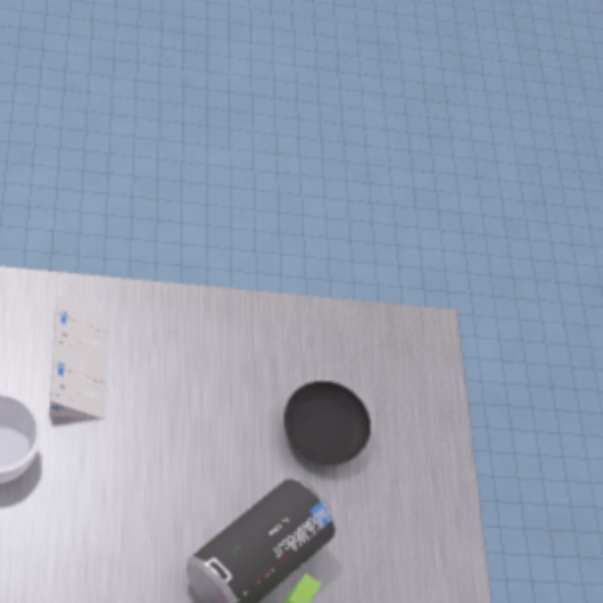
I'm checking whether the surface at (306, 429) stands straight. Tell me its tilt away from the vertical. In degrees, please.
about 90°
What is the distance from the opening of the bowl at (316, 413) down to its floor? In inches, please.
about 0.7 inches
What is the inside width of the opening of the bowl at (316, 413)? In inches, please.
about 3.2 inches
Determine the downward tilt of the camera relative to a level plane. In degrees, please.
about 56°
